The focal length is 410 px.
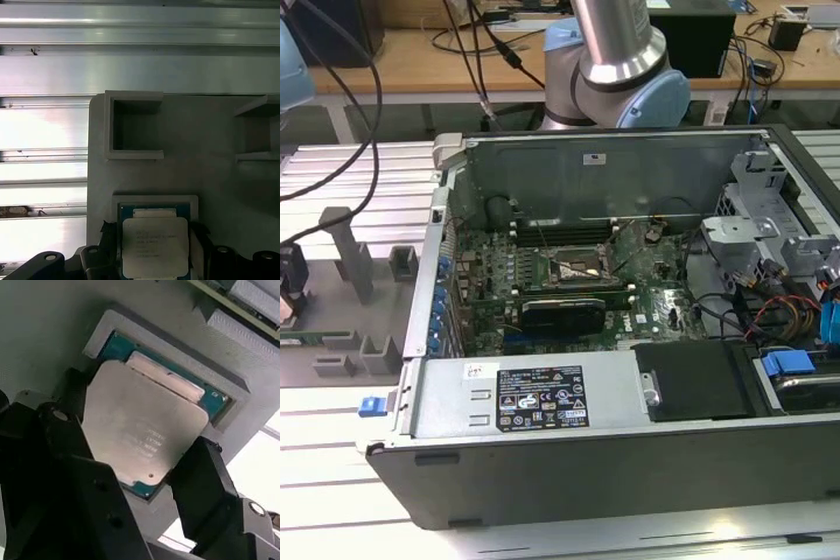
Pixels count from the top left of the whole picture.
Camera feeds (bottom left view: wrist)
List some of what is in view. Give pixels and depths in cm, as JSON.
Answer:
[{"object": "cpu", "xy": [142, 420], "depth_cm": 14.4}]

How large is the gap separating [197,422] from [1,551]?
5.19 inches

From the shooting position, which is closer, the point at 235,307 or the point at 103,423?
the point at 235,307

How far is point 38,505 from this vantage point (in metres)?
0.094

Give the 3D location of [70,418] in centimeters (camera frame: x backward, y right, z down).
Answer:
(-11.3, -2.0, 0.0)

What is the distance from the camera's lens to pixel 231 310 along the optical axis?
120mm

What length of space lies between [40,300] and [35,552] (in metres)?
0.094

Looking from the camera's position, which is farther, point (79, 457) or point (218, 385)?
point (218, 385)

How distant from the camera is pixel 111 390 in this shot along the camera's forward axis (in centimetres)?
13.8

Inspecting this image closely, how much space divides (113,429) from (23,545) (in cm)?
6.1

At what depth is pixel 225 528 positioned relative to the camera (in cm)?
11.6

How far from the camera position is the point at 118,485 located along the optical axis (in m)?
0.091

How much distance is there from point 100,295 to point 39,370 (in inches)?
1.43

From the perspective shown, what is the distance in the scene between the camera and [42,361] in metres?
0.150

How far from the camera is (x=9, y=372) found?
15.2 cm

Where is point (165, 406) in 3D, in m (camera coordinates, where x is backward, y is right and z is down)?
(-0.141, 0.009, -0.004)

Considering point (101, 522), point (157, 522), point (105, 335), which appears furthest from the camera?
point (157, 522)

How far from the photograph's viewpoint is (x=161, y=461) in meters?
0.152
